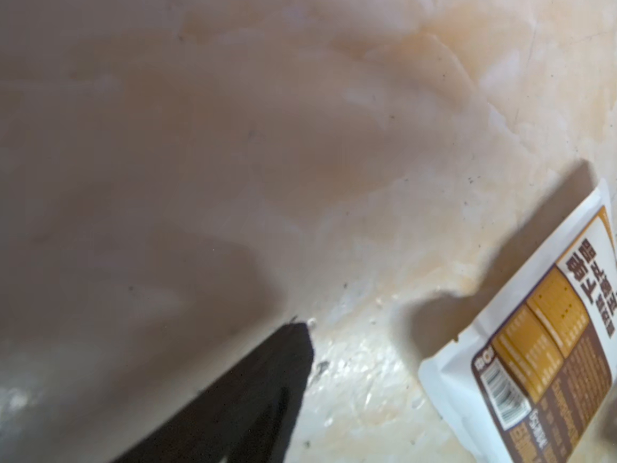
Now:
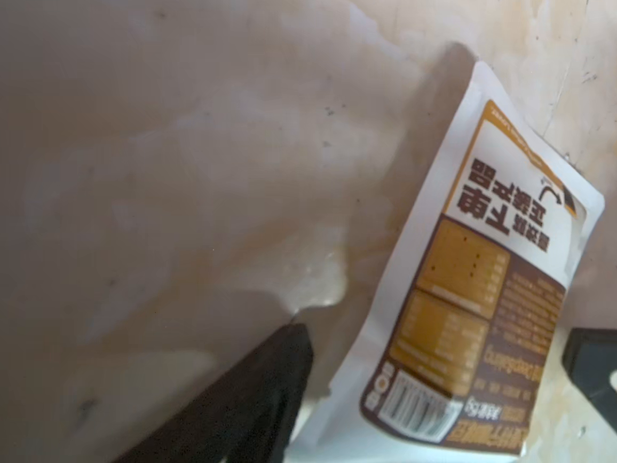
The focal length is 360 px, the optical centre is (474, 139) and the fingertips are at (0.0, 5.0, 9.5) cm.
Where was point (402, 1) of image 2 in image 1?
[522, 102]
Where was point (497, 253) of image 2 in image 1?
[582, 313]
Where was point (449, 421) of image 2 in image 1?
[519, 415]
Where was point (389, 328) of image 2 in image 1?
[498, 323]
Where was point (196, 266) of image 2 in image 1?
[387, 279]
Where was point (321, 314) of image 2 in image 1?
[455, 300]
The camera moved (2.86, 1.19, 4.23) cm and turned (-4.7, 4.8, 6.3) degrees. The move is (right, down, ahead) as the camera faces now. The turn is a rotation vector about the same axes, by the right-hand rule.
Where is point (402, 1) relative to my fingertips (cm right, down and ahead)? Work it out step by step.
Same point in image 1: (522, 102)
Lens distortion: small
Without the rotation = (522, 102) rotated by (4.7, -4.8, -6.3) degrees = (486, 69)
Disparity in x = 486 - 402 = 84 px
Pixels from centre = 486 - 474 = 12 px
Depth = (focal length * move right - pixels from centre * move ahead) / disparity = (360 * 2.86 - 12 * 4.23) / 84 = (1029.6 - 50.76) / 84 = 978.84 / 84 = 11.7 cm
Right of the camera ≈ -2.4 cm
Down from the camera ≈ -4.2 cm
From the fingertips = (right, down, depth) - fingertips = (-2.4, -4.2, 11.7) - (0.0, 5.0, 9.5) = (-2.4, -9.2, 2.2) cm
Is that point where the fingertips would close? no
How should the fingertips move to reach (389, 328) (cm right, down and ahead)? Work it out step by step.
Same point in image 1: (498, 323)
Lens distortion: small
Without the rotation = (498, 323) rotated by (4.7, -4.8, -6.3) degrees = (485, 285)
Disparity in x = 485 - 389 = 96 px
Pixels from centre = 485 - 474 = 11 px
Depth = (focal length * move right - pixels from centre * move ahead) / disparity = (360 * 2.86 - 11 * 4.23) / 96 = (1029.6 - 46.53) / 96 = 983.07 / 96 = 10.2 cm
Right of the camera ≈ -2.4 cm
Down from the camera ≈ 5.0 cm
From the fingertips = (right, down, depth) - fingertips = (-2.4, 5.0, 10.2) - (0.0, 5.0, 9.5) = (-2.4, 0.0, 0.7) cm
Is that point where the fingertips would close? maybe
